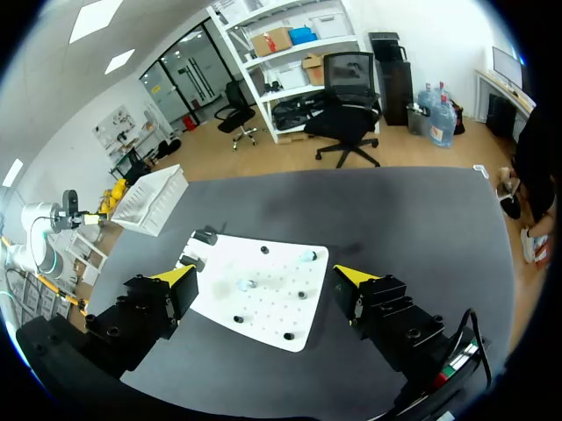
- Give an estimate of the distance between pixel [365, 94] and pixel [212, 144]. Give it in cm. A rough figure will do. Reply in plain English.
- The Euclidean distance from pixel [365, 94] to pixel [212, 144] measures 244 centimetres.
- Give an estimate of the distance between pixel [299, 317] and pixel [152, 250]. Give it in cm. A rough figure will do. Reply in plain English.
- The Euclidean distance from pixel [299, 317] to pixel [152, 250] measures 43 centimetres.
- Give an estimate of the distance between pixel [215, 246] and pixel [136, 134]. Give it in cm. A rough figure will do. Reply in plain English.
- The Euclidean distance from pixel [215, 246] to pixel [136, 134] measures 463 centimetres.
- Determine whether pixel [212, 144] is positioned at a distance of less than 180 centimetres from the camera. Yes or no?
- no
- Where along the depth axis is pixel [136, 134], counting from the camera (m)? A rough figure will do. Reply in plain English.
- From where the picture was taken, pixel [136, 134] is about 3.35 metres away.
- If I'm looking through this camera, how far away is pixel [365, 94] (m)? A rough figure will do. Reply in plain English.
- From the viewpoint of this photo, pixel [365, 94] is 1.14 metres away.
